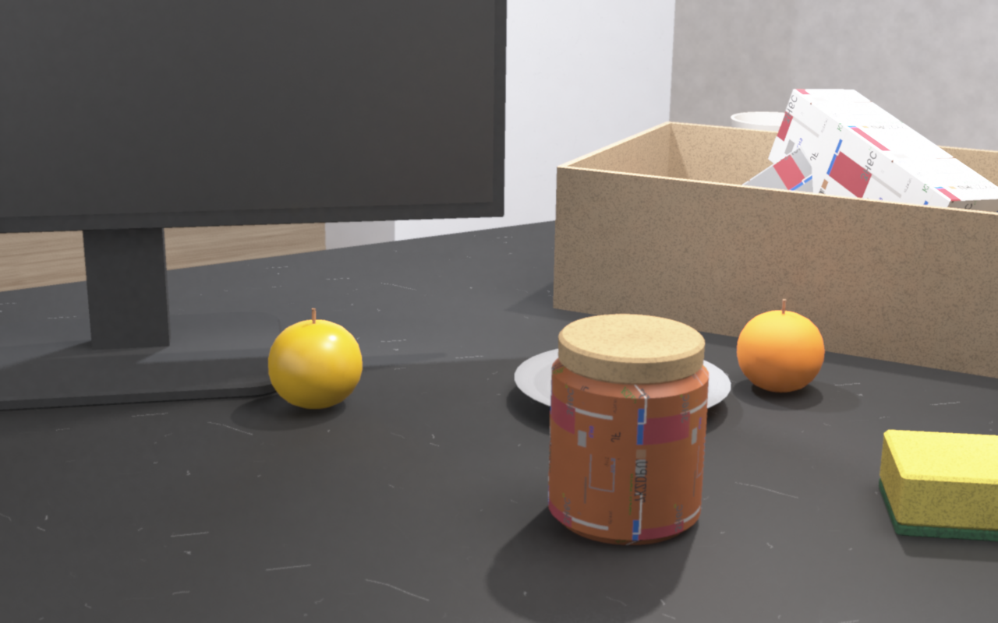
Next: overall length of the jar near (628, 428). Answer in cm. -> 12.6
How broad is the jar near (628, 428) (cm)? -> 8.2
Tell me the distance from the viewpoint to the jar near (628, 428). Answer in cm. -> 69.2
